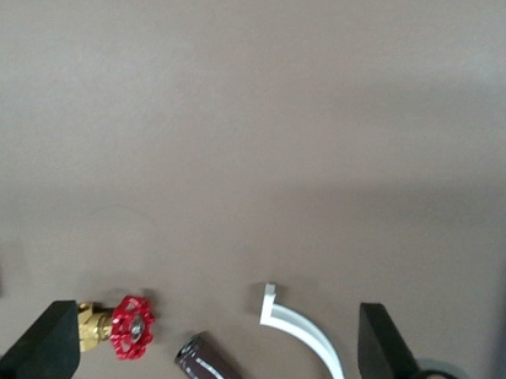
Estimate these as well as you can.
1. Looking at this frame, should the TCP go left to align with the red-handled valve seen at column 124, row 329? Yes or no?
Yes
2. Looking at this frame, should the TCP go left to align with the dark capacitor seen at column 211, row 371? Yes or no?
Yes
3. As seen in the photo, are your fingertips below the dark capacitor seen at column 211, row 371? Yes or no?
No
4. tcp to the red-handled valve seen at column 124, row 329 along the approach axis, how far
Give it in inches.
8.1
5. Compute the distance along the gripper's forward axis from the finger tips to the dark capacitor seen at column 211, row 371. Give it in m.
0.226
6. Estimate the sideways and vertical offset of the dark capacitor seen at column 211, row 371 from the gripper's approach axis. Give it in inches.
left: 0.8 and down: 5.8
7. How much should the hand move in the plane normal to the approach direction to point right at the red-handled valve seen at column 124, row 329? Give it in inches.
left: 3.5 and down: 4.0
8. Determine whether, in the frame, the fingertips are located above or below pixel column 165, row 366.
Above
